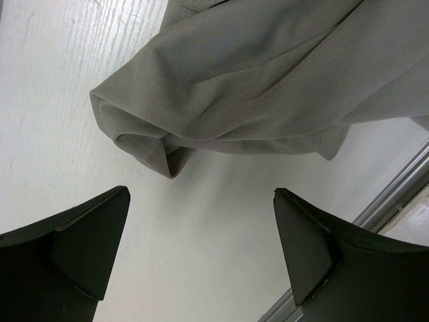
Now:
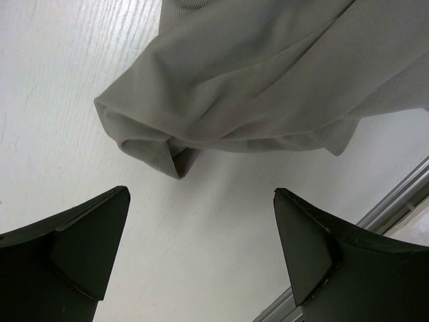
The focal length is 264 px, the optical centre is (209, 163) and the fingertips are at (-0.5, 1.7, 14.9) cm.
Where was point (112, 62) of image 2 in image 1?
[108, 67]
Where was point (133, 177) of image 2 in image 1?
[126, 178]
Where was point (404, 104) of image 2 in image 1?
[393, 112]
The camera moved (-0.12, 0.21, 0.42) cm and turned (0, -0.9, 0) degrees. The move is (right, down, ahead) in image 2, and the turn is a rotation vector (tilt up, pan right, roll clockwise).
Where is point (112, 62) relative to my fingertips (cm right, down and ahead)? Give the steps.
Match in image 1: (108, 67)
Lens distortion: small
With the camera's turn undone = (108, 67) rotated by (0, 0.9, 0) degrees = (113, 68)
Shift in y = 68 - 62 = 6 px, too small to triangulate
Depth ≈ 16.9 cm
Right of the camera ≈ -6.3 cm
Down from the camera ≈ -6.6 cm
Offset = (right, down, depth) - fingertips = (-6.3, -6.6, 16.9) - (-0.5, 1.7, 14.9) = (-5.8, -8.3, 2.0) cm
Is that point where the fingertips would close? no
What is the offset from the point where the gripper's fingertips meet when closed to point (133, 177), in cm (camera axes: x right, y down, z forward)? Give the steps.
Match in image 1: (126, 178)
Lens distortion: small
With the camera's turn undone = (126, 178) rotated by (0, 0.9, 0) degrees = (131, 178)
Shift in x = 131 - 133 = -2 px, too small to triangulate
Depth ≈ 21.4 cm
Right of the camera = (x - centre x) * depth / focal length = (133 - 209) * 21.4 / 264 = -6.2 cm
Down from the camera = (y - centre y) * depth / focal length = (177 - 163) * 21.4 / 264 = 1.1 cm
Offset = (right, down, depth) - fingertips = (-6.2, 1.1, 21.4) - (-0.5, 1.7, 14.9) = (-5.7, -0.6, 6.5) cm
Is that point where the fingertips would close? no
